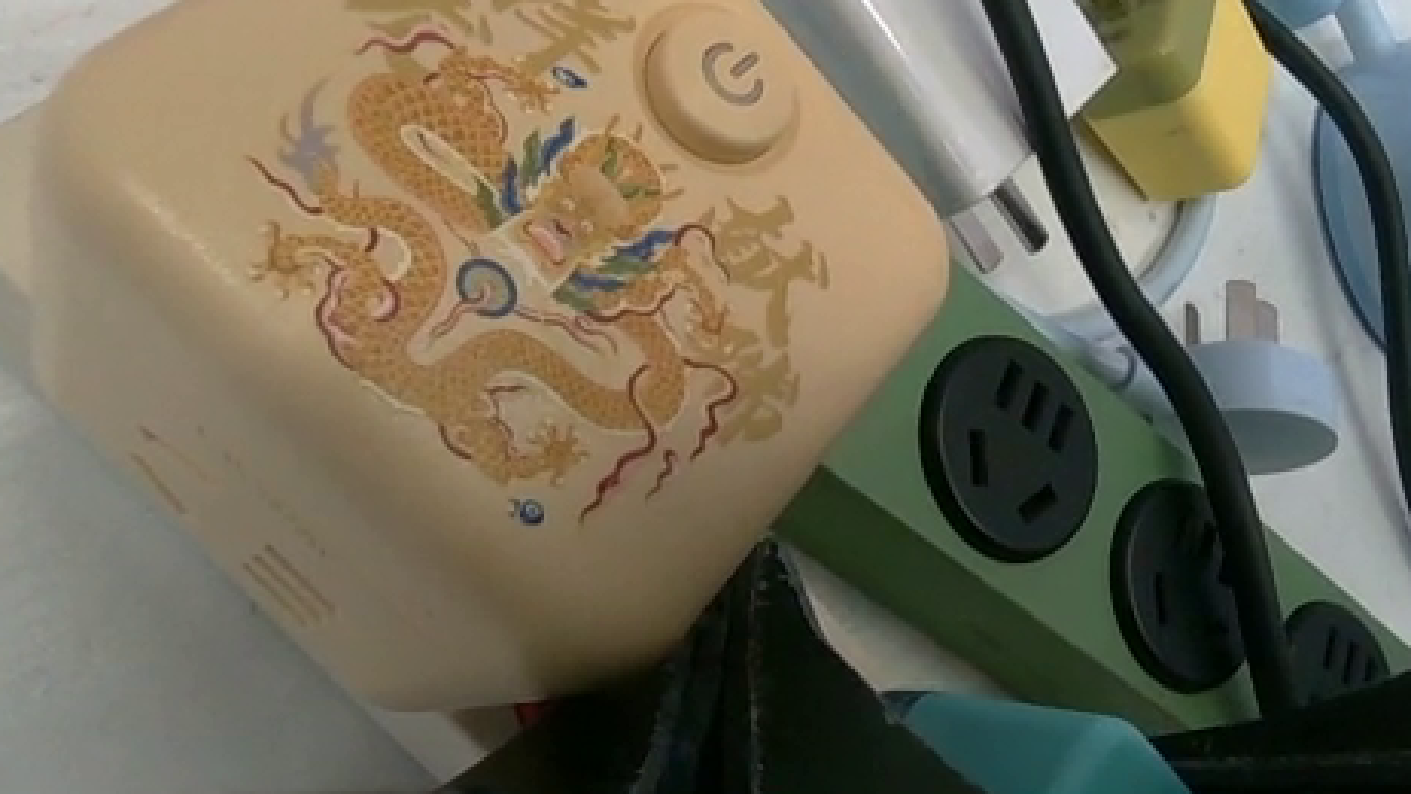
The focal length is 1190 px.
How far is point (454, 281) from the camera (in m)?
0.084
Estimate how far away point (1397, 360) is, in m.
0.284
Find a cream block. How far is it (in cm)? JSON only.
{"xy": [451, 254], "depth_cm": 8.5}
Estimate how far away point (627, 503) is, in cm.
8.7
